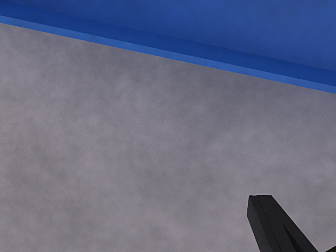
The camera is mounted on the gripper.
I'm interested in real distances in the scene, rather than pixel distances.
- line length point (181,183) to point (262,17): 12.7 cm.
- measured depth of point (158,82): 26.4 cm.
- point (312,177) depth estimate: 28.8 cm.
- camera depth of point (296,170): 28.6 cm.
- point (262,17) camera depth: 24.5 cm.
